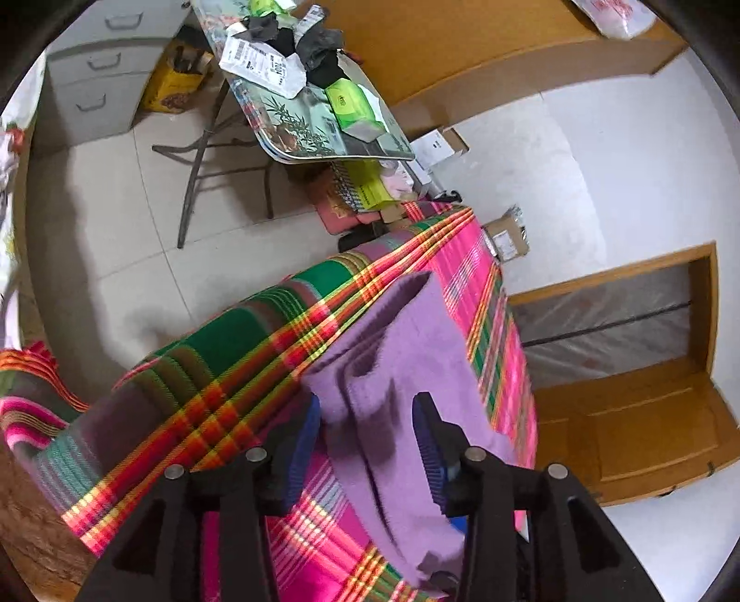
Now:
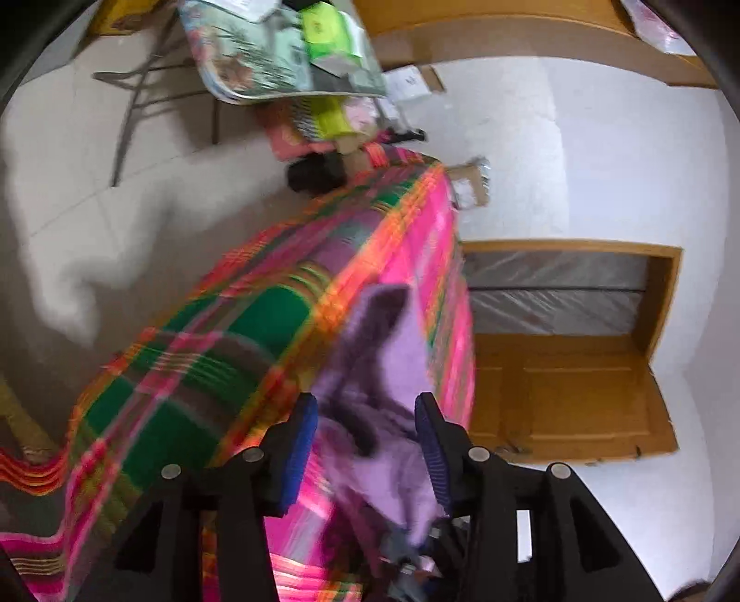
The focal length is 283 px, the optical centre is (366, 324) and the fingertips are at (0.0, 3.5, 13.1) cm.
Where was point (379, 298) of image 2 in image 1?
[406, 286]
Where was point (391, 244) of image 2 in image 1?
[424, 259]
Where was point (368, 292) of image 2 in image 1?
[401, 283]
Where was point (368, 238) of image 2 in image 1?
[400, 246]
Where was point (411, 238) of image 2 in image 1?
[445, 260]
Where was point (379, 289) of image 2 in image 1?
[408, 278]
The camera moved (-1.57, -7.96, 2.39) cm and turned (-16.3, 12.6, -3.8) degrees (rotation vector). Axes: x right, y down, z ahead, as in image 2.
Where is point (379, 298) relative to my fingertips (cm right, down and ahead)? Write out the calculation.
In image 1: (406, 286)
Lens distortion: small
Without the rotation = (406, 286) rotated by (16.3, -12.6, 3.8) degrees = (349, 200)
Disparity in y = 200 - 298 = -98 px
Pixels from centre = 200 - 324 = -124 px
Depth = (focal length * move down - pixels from centre * move ahead) / disparity = (283 * (-7.96) - (-124) * 2.39) / (-98) = (-2252.68 - (-296.36)) / (-98) = -1956.32 / (-98) = 20.0 cm
Right of the camera = (x - centre x) * depth / focal length = (379 - 366) * 20.0 / 283 = 0.9 cm
Down from the camera = (y - centre y) * depth / focal length = (298 - 324) * 20.0 / 283 = -1.8 cm
From the fingertips = (right, down, depth) - fingertips = (0.9, -1.8, 20.0) - (0.0, 3.5, 13.1) = (0.9, -5.3, 6.9) cm
Between the fingers? no
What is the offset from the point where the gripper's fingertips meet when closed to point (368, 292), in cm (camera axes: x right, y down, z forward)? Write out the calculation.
In image 1: (401, 283)
Lens distortion: small
Without the rotation = (401, 283) rotated by (16.3, -12.6, 3.8) degrees = (344, 195)
Disparity in y = 195 - 292 = -97 px
Pixels from centre = 195 - 324 = -129 px
Depth = (focal length * move down - pixels from centre * move ahead) / disparity = (283 * (-7.96) - (-129) * 2.39) / (-97) = (-2252.68 - (-308.31)) / (-97) = -1944.37 / (-97) = 20.0 cm
Right of the camera = (x - centre x) * depth / focal length = (368 - 366) * 20.0 / 283 = 0.1 cm
Down from the camera = (y - centre y) * depth / focal length = (292 - 324) * 20.0 / 283 = -2.3 cm
From the fingertips = (right, down, depth) - fingertips = (0.1, -2.3, 20.0) - (0.0, 3.5, 13.1) = (0.1, -5.8, 6.9) cm
Between the fingers? no
